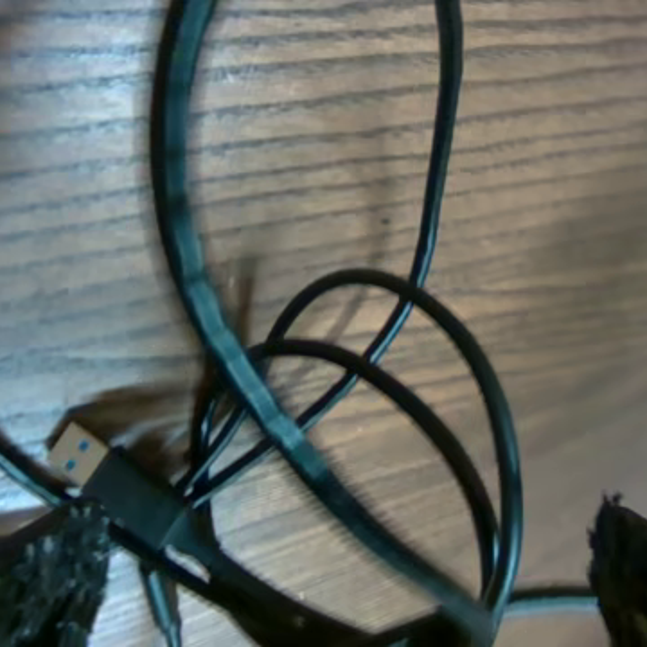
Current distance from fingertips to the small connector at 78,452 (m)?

It measures 0.093 m.

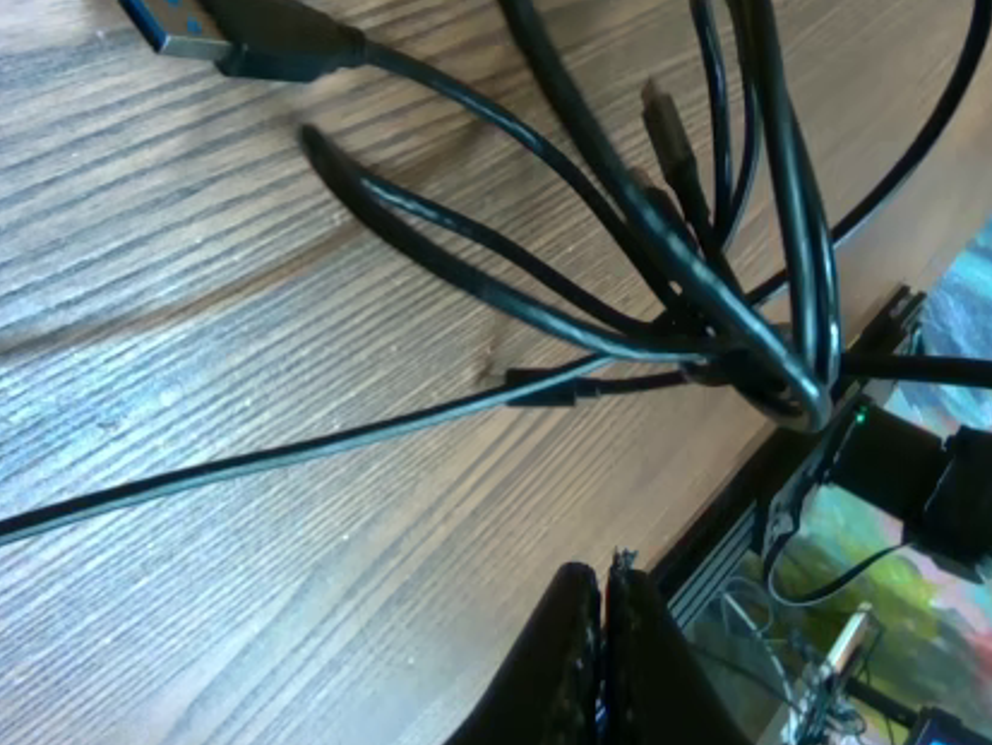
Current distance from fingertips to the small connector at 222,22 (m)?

It measures 0.116 m.

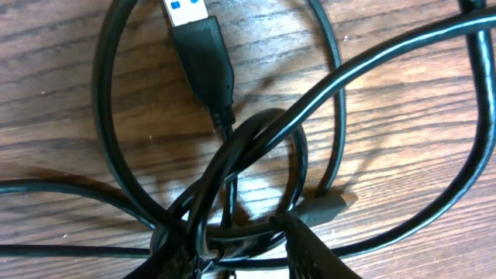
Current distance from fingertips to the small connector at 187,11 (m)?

It measures 0.078 m.

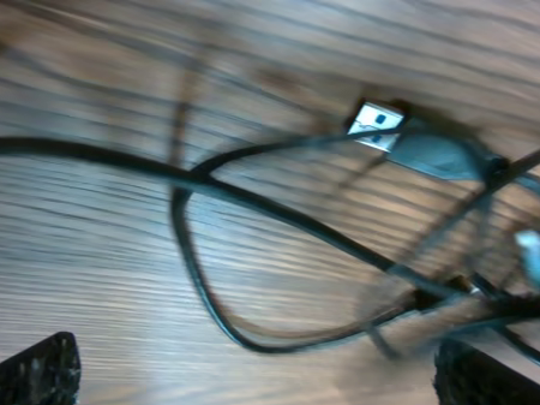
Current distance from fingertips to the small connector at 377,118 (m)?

It measures 0.074 m.

